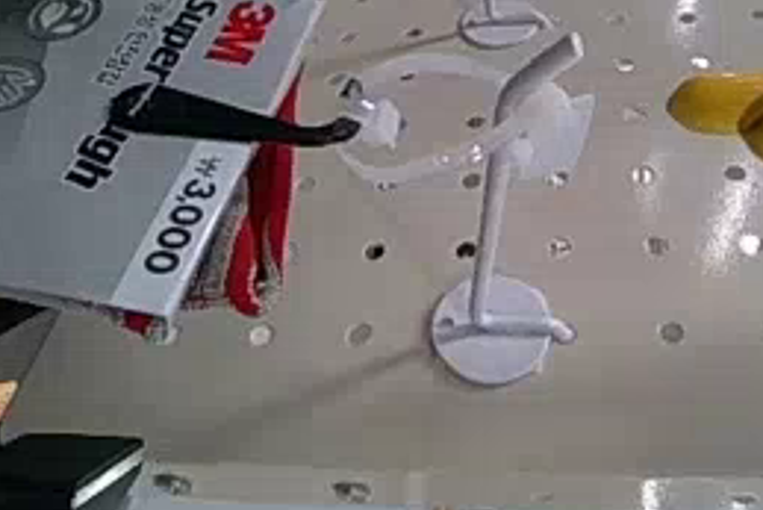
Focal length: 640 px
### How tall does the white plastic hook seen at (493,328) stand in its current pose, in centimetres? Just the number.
9.6

